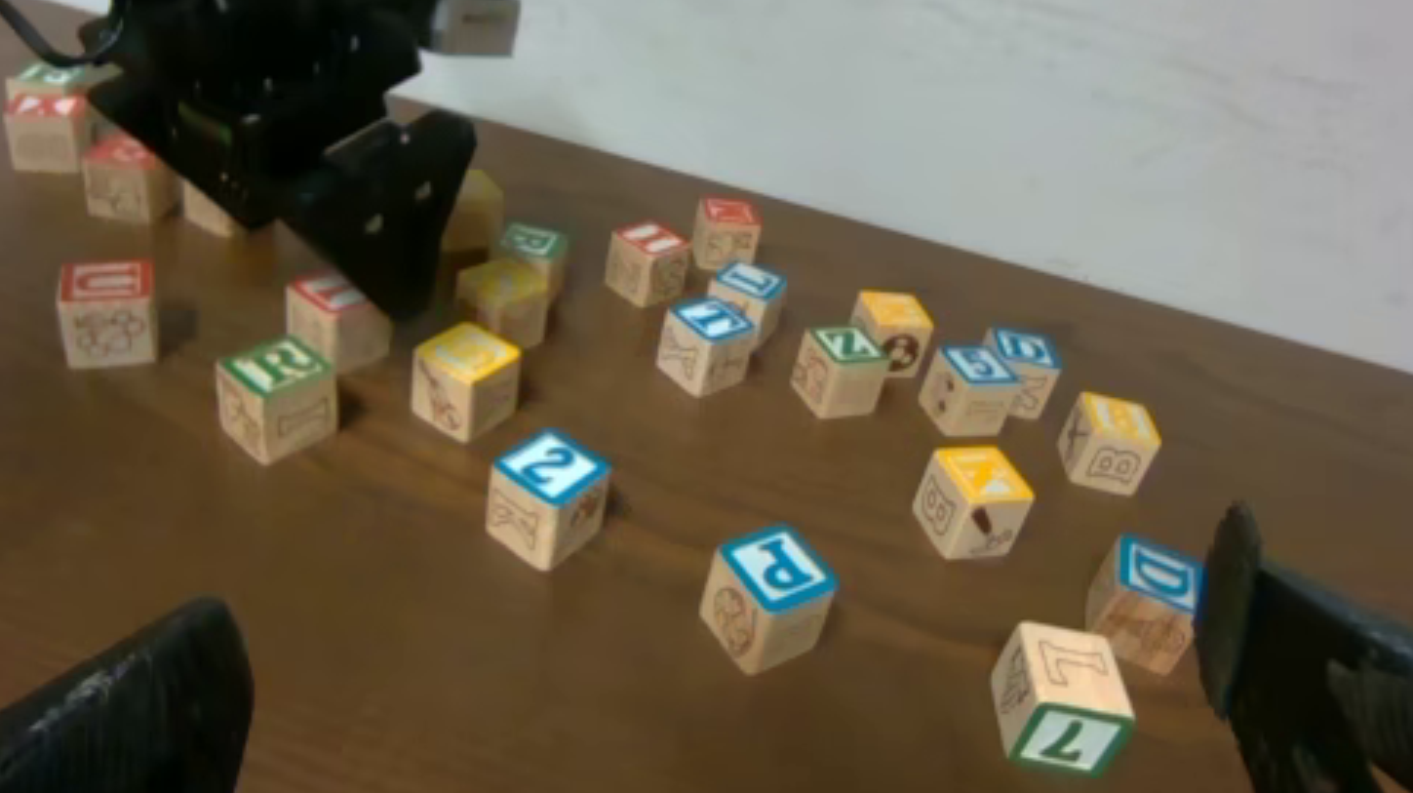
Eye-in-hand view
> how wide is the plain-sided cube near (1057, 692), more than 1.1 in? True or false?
true
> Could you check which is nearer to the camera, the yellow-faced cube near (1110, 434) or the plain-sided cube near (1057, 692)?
the plain-sided cube
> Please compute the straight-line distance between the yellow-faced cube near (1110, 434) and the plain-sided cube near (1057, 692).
6.2 in
